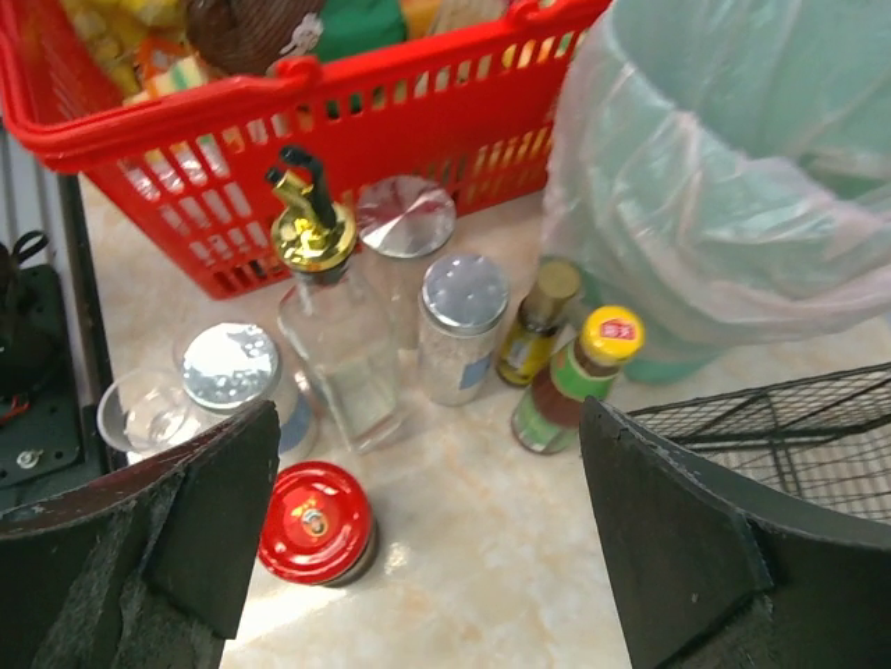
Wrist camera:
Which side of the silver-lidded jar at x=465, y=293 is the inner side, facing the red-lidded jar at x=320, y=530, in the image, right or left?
left

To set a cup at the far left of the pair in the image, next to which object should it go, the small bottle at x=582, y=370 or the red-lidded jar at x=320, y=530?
the red-lidded jar

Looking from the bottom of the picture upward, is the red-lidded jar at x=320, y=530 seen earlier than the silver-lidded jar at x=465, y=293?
yes

